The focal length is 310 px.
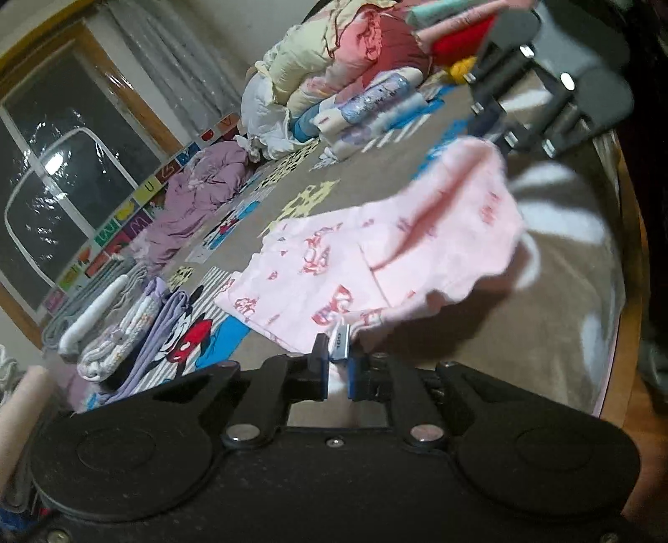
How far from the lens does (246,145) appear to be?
1460 millimetres

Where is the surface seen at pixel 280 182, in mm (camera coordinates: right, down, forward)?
(-152, -241, 829)

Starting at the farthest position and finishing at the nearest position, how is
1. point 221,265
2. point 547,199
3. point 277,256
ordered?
point 221,265, point 277,256, point 547,199

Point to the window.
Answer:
[54, 180]

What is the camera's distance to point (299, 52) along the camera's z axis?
2.555 ft

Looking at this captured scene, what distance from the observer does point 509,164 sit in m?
0.237

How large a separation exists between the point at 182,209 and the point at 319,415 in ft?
5.044

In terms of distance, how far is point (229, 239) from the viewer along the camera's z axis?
67.7 cm

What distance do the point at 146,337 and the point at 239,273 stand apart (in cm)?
23.5

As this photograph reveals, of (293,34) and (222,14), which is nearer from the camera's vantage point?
(293,34)

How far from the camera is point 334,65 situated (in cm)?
76.2

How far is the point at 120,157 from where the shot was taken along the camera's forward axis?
1423mm

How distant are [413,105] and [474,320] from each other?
0.484 metres

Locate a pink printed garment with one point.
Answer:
(376, 259)

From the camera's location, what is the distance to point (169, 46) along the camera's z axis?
1.409 metres

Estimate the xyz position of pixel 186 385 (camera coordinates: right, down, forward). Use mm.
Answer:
(-41, 32, 75)

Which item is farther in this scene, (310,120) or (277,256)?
(310,120)

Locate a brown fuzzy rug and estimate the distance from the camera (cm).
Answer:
[564, 334], 12.2 cm

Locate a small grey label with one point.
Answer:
[340,336]

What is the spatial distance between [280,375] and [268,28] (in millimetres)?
2021

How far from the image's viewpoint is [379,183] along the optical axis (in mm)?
370
